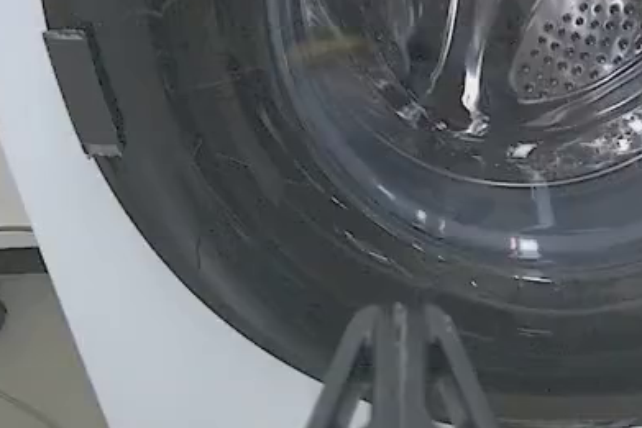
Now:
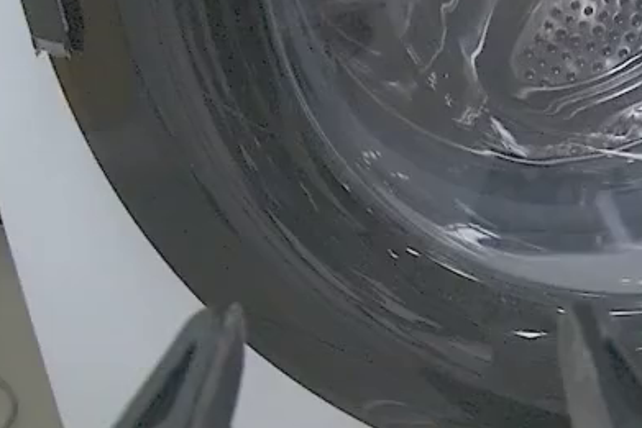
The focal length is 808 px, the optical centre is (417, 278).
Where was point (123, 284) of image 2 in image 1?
[173, 343]
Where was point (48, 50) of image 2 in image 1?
[97, 152]
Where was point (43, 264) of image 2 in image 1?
[99, 332]
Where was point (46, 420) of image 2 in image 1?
out of view
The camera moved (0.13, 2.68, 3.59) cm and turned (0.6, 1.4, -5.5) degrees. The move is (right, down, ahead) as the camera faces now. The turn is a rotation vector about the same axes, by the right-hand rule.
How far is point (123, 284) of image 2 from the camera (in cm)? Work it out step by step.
Match in image 1: (173, 343)
Lens distortion: small
With the camera's turn undone = (173, 343) rotated by (-0.6, -1.4, 5.5) degrees = (146, 327)
Parallax in y = 327 − 284 = 43 px
Pixels from centre = 327 − 278 = 49 px
Depth = (focal length × move down − pixels from centre × move ahead) ÷ parallax = (808 × 2.68 − 49 × 3.59) ÷ 43 = (2165.44 − 175.91) ÷ 43 = 1989.53 ÷ 43 = 46.3 cm
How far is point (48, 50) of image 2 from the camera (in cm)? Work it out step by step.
Match in image 1: (97, 152)
Lens distortion: small
With the camera's turn undone = (97, 152) rotated by (-0.6, -1.4, 5.5) degrees = (88, 128)
Parallax in y = 128 − 50 = 78 px
Pixels from centre = 128 − 278 = -150 px
Depth = (focal length × move down − pixels from centre × move ahead) ÷ parallax = (808 × 2.68 − (-150) × 3.59) ÷ 78 = (2165.44 − (-538.5)) ÷ 78 = 2703.94 ÷ 78 = 34.7 cm
